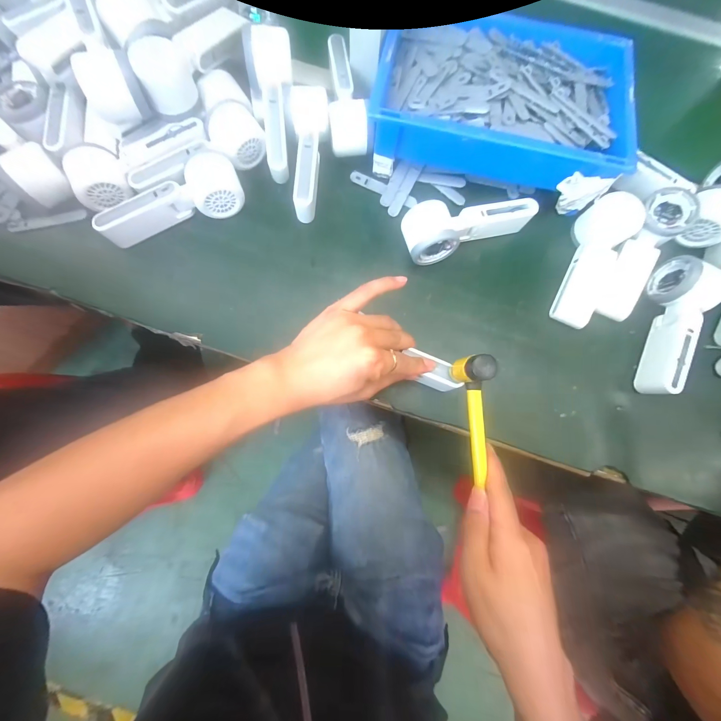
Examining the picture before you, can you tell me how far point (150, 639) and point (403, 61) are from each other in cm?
143.8

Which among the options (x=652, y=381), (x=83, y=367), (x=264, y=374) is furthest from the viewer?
(x=83, y=367)

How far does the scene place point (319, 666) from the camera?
0.388 m

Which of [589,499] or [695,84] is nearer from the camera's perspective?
[589,499]

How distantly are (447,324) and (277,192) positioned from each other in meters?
0.286

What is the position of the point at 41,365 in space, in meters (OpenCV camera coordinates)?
(-0.920, 0.015, 0.919)

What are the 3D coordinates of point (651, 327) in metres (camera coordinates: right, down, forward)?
(0.361, -0.041, 0.396)

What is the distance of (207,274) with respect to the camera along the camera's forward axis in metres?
0.403

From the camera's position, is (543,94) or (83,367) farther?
(83,367)

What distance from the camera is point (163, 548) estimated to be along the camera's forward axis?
3.119 feet

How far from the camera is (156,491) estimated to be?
0.849 feet

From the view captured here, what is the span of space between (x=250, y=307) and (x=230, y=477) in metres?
0.860

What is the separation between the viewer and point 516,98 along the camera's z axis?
376 mm

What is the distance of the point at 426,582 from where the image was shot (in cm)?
42.2

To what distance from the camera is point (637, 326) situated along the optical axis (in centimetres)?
40.2

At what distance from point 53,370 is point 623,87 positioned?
1.409 metres

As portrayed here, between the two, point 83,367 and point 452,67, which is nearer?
point 452,67

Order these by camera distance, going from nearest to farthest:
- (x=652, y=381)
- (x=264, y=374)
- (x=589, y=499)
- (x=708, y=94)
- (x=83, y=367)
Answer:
(x=264, y=374) → (x=652, y=381) → (x=589, y=499) → (x=708, y=94) → (x=83, y=367)

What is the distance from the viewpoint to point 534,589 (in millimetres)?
244

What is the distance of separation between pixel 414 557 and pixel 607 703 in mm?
377

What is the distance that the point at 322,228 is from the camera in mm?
414

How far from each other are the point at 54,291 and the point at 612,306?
0.666 m

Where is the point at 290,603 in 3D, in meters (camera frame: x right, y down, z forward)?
(-0.088, 0.306, 0.401)
